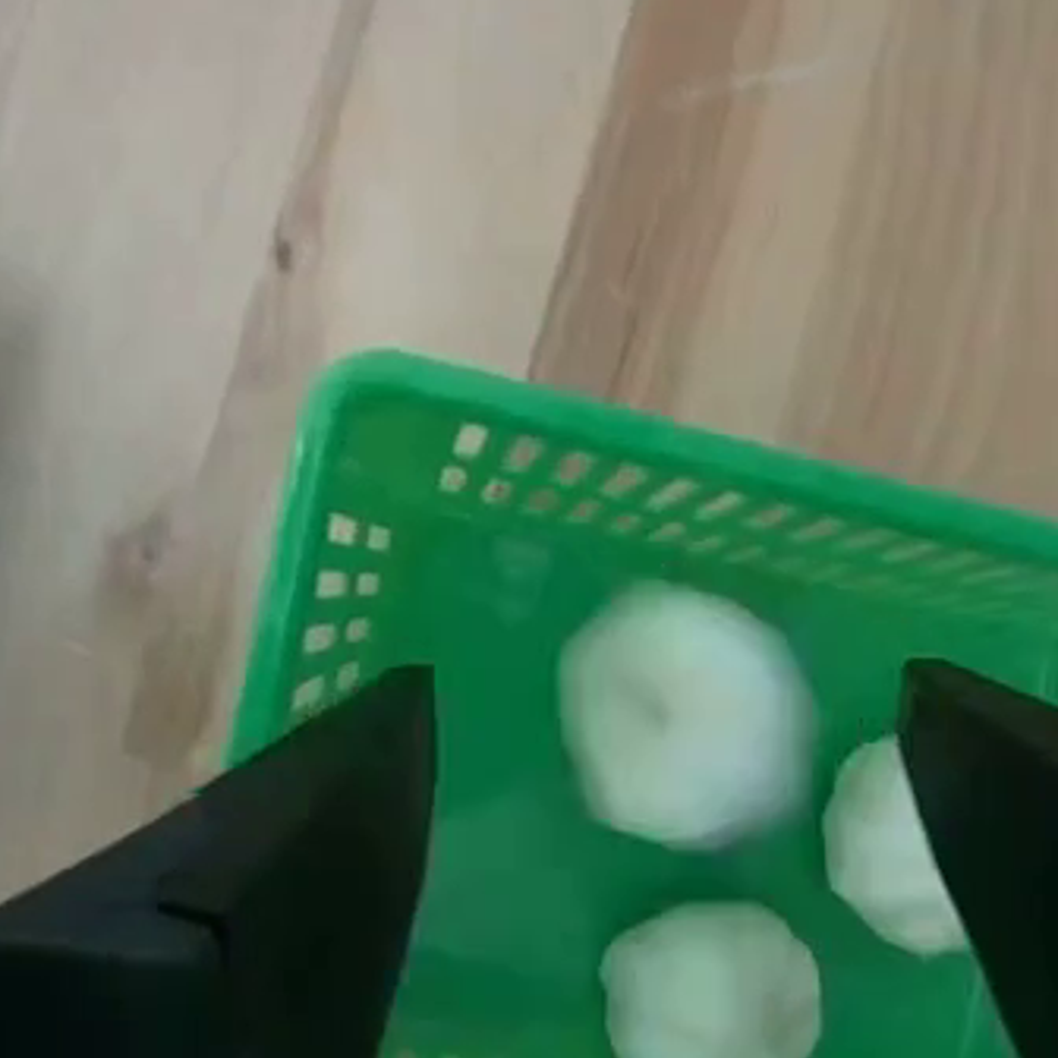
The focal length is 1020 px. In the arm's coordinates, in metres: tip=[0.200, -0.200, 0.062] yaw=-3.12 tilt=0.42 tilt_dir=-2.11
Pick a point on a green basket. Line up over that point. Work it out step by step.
Green basket: pixel (404, 555)
Spot straight below the gripper: (540, 652)
Error right in the picture ≈ -0.024 m
Error up in the picture ≈ 0.017 m
Picture right, in the arm's axes = (cos(yaw), sin(yaw)) = (cos(-3.12), sin(-3.12)) = (-1.000, -0.022)
Picture up, in the arm's axes = (-sin(yaw), cos(yaw)) = (0.022, -1.000)
Move = error right · picture right + error up · picture up = -0.024 · (-1.000, -0.022) + 0.017 · (0.022, -1.000) = (0.024, -0.016) m
Target = tip + move = (0.200, -0.200) + (0.024, -0.016) = (0.224, -0.216) m
Length of the move = √(0.024² + (-0.016)²) = 0.029 m
Lined up before moving (within 0.02 m)? 0.029 ≥ 0.02, so no
